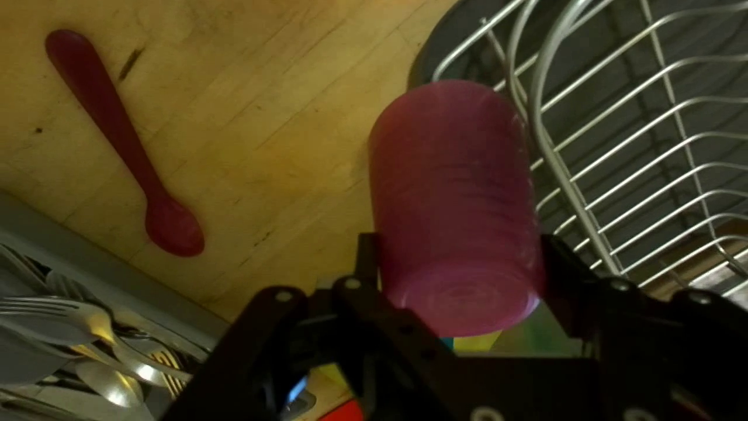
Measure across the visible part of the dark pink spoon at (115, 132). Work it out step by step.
Real size ≈ 15.2 cm
Edge pixels: (55, 31), (189, 255)
Size in pixels = √((189 - 55)² + (255 - 31)²) = 261 px
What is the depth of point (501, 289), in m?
0.137
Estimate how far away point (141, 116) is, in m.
0.246
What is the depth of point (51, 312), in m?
0.273
